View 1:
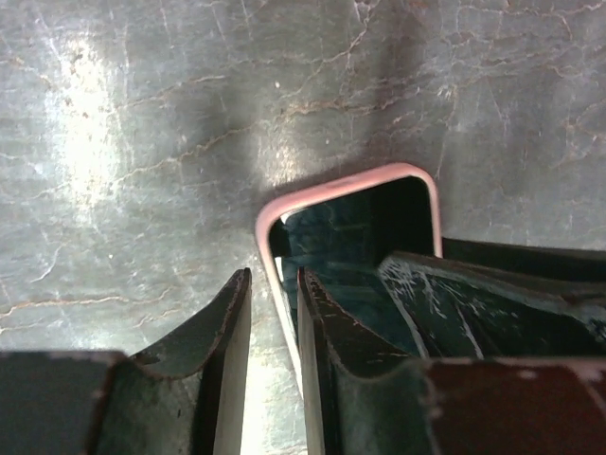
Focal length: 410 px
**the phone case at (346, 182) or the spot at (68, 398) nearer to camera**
the spot at (68, 398)

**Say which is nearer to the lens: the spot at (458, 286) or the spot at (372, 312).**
Pretty sure it's the spot at (458, 286).

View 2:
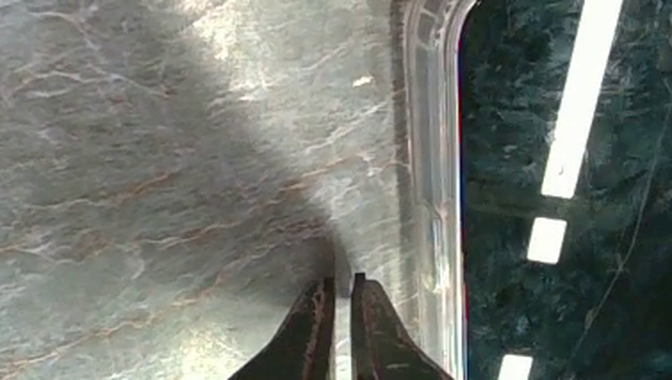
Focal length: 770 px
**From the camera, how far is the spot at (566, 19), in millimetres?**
I'd estimate 127 millimetres.

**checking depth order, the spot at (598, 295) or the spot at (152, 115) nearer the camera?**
the spot at (152, 115)

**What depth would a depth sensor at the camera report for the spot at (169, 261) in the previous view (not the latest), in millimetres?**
Around 165 millimetres.

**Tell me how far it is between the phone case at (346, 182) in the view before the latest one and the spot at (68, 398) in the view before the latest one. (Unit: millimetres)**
Approximately 146 millimetres.

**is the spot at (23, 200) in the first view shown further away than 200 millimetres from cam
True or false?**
false

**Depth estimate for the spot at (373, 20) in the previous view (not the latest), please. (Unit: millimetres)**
About 148 millimetres from the camera.

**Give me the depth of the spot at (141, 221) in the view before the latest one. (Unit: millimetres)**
156 millimetres from the camera.

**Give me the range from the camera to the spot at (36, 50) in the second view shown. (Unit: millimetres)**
Estimated at 110 millimetres.

